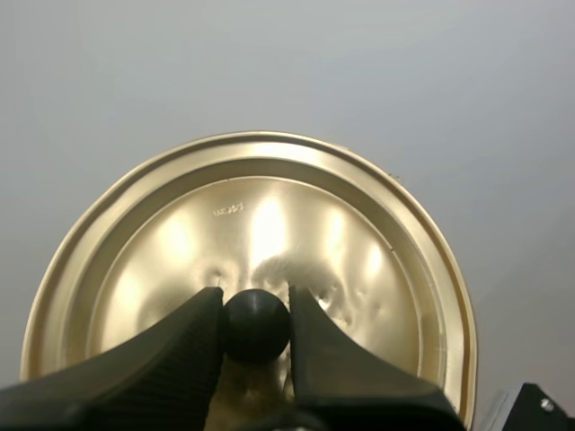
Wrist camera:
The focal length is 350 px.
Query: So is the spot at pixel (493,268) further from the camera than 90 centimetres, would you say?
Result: no
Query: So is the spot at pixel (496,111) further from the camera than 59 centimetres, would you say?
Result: no
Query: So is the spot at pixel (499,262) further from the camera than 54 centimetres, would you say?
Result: no
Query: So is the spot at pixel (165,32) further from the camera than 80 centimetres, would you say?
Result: no
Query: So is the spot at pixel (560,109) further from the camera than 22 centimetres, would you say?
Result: yes
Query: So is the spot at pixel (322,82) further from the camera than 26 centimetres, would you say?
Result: yes
